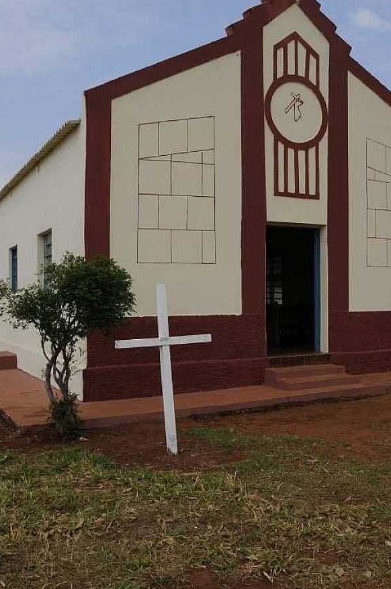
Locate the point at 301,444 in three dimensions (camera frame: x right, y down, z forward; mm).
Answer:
(1019, 1432, 6390)

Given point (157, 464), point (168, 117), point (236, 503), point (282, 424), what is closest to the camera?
point (236, 503)

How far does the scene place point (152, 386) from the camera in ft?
28.4

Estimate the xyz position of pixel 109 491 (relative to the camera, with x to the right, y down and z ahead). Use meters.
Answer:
(-0.63, 1.45, 4.96)

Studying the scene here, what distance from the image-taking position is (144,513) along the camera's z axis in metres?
4.50

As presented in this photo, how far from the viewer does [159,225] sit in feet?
29.2

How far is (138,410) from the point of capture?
25.4 ft

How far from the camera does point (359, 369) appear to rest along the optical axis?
10439mm

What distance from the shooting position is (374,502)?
4.61m

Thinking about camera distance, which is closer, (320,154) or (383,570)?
(383,570)

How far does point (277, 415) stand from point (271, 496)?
334cm

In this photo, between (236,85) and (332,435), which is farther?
(236,85)

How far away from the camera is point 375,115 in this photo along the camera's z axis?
1083 centimetres

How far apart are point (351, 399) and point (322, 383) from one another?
19.9 inches

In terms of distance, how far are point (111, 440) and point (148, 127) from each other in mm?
4275

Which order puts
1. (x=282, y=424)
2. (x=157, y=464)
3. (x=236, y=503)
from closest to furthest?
(x=236, y=503), (x=157, y=464), (x=282, y=424)

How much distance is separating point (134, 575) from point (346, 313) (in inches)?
294

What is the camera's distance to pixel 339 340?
408 inches

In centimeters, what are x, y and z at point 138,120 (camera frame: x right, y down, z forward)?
(-74, -229, 880)

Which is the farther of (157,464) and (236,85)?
(236,85)

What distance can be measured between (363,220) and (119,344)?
591 cm

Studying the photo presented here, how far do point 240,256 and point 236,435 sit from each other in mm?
3300

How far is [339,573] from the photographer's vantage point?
355 centimetres
